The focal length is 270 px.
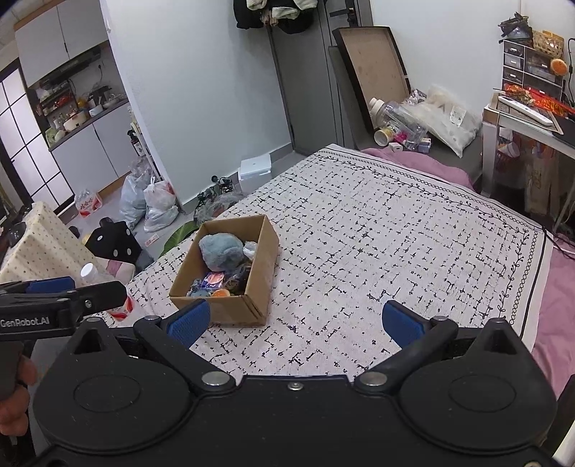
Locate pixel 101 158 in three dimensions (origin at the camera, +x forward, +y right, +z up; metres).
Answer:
(1.969, -1.834, 0.746)

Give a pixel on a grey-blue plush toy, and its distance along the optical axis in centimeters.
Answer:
[221,252], 50.8 centimeters

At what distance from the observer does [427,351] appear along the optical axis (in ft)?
0.220

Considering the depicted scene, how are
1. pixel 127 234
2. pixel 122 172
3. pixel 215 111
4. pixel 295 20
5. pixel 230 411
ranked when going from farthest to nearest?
pixel 122 172 → pixel 215 111 → pixel 127 234 → pixel 295 20 → pixel 230 411

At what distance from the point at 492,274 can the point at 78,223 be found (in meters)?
2.858

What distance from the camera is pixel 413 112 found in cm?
83.4

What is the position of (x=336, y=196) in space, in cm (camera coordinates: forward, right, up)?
(67.0, 10.3, 10.3)

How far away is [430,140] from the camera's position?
32.36 inches

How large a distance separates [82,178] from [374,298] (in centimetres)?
269.5

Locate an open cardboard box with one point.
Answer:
(261, 284)

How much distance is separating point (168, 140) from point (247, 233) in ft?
3.717

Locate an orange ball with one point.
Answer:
(221,293)

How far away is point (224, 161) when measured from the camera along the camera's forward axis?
1.631m

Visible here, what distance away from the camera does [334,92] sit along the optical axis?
1.336 metres

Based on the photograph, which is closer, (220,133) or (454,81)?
(454,81)

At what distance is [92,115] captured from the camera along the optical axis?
1.753 meters

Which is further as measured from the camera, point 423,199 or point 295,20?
point 295,20

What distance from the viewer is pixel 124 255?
1228mm

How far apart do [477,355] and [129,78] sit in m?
1.611

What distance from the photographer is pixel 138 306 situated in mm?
448

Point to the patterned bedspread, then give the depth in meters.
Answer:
(377,234), 0.553 meters
